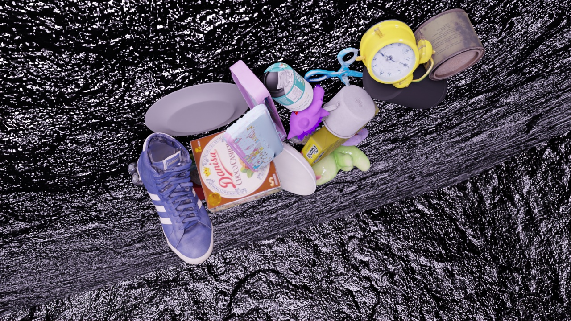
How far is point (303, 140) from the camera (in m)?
0.909
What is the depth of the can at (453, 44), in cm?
65.7
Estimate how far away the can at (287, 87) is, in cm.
64.9
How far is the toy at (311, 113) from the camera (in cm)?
72.4
